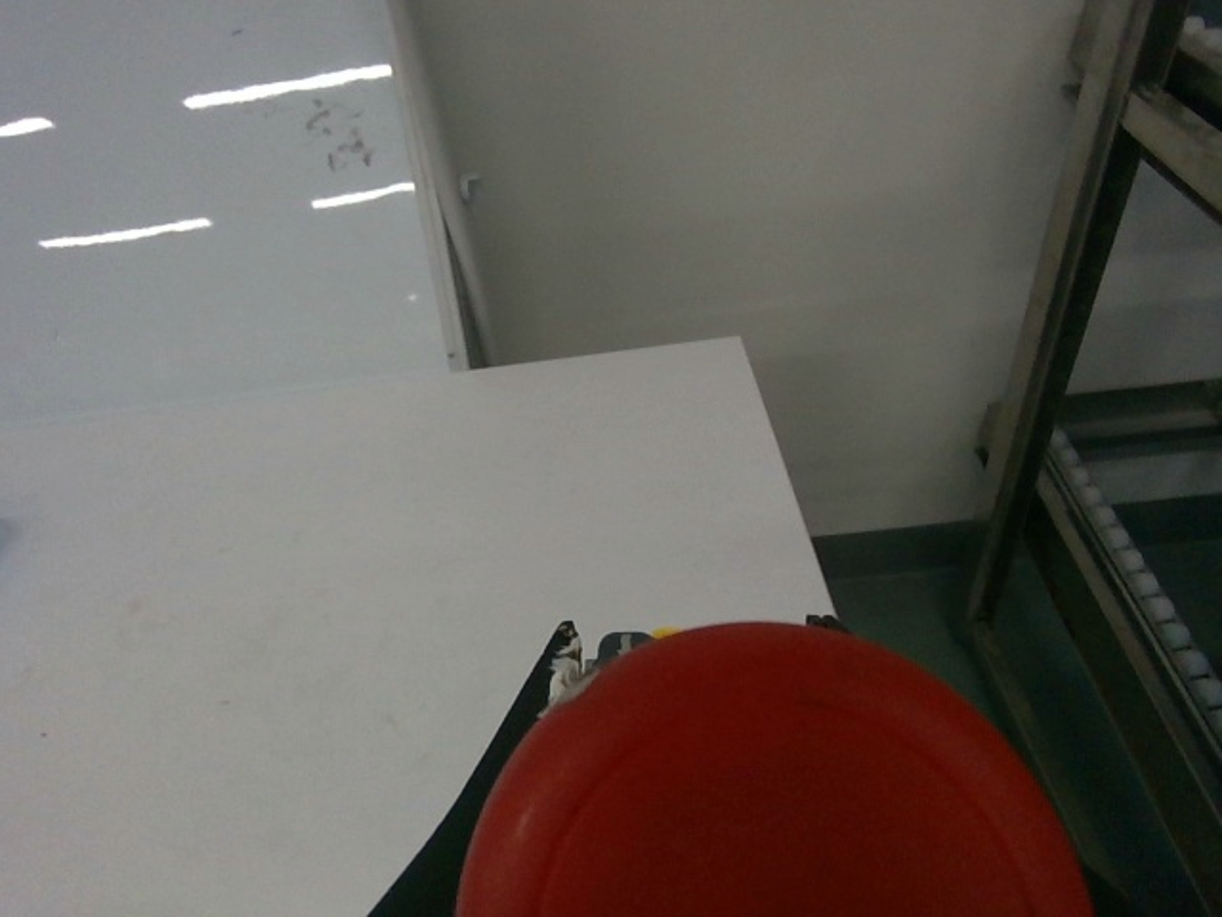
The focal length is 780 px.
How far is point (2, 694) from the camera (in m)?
0.46
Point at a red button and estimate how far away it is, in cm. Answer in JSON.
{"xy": [774, 784], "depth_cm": 6.9}
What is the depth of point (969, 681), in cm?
119.1
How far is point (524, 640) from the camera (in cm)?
44.6
